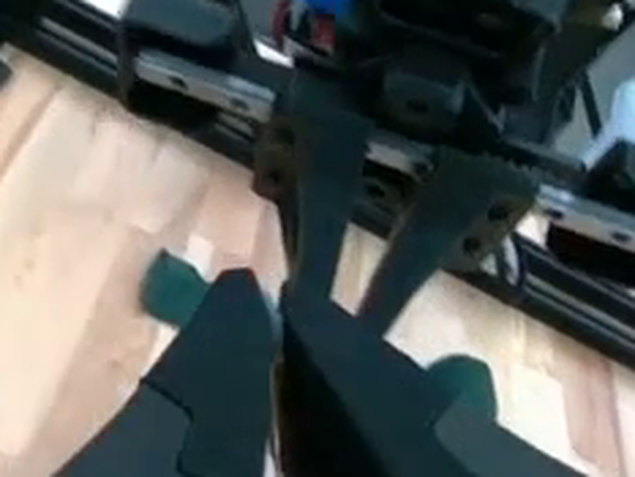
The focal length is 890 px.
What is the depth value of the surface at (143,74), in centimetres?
27.4 cm
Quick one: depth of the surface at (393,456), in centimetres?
6.6 cm
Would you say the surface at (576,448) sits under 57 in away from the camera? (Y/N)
Y
